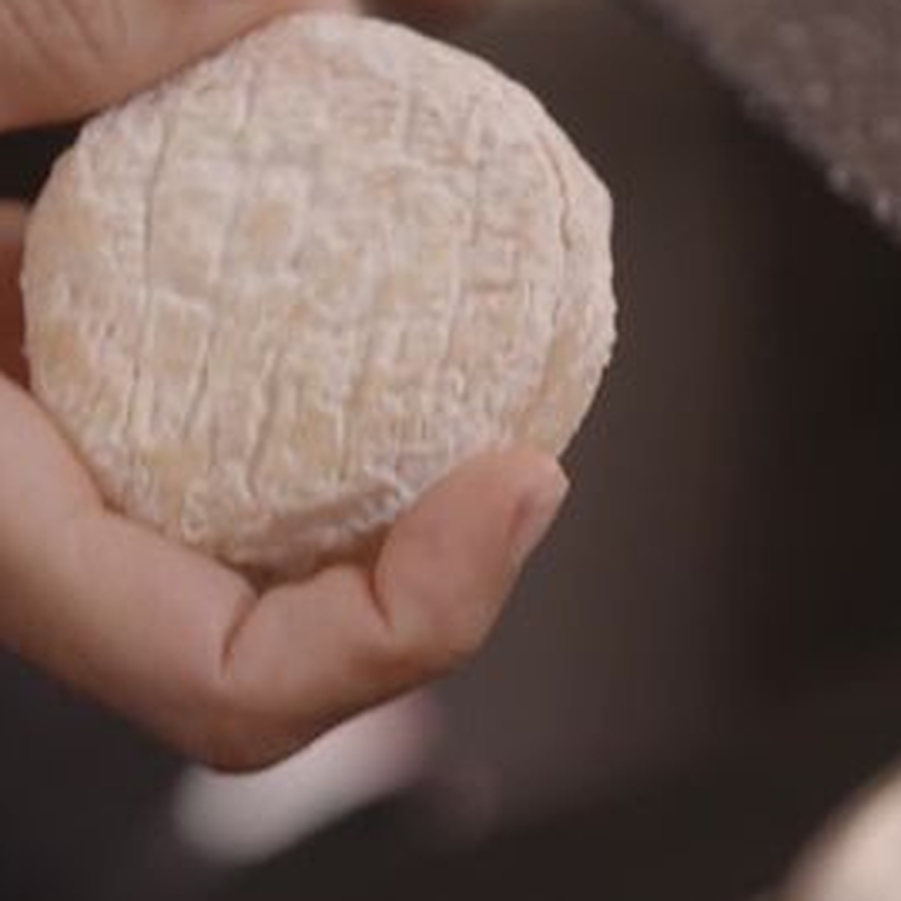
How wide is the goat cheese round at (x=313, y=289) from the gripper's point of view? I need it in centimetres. 6.3 centimetres
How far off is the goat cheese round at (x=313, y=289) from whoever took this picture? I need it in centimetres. 46.1 centimetres
